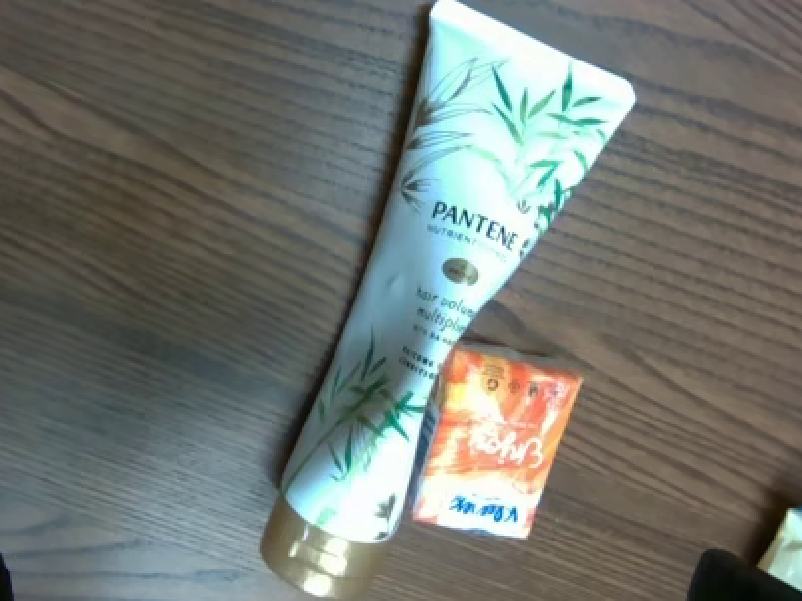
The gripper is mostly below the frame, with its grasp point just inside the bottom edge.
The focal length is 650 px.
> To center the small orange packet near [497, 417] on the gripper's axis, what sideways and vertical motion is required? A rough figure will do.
6 cm right / 6 cm down
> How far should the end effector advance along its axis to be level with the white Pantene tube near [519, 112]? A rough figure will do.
16 cm
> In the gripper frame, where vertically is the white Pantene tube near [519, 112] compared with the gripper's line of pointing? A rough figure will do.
5 cm up
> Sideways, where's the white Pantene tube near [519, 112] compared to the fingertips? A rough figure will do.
6 cm right
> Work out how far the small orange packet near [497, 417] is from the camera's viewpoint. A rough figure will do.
25 cm
